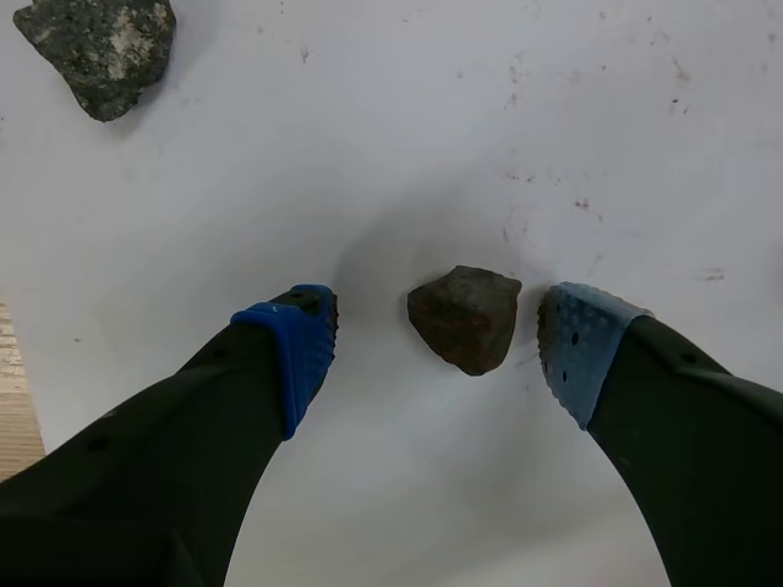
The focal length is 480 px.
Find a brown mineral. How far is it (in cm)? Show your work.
Pixel: (467, 316)
Endpoints: (407, 307), (512, 330)
Span in pixels = √((512 - 407)² + (330 - 307)²) = 107 px
Physical span ≈ 2.4 cm
Depth = focal length × physical span / span in pixels = 480 × 2.4 / 107 = 10.8 cm
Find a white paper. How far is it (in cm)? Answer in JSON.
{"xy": [638, 135], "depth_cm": 10.1}
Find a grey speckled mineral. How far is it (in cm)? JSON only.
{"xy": [98, 48], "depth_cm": 8.5}
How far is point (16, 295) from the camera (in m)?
0.124
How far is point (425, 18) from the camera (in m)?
0.095
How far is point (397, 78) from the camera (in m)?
0.099
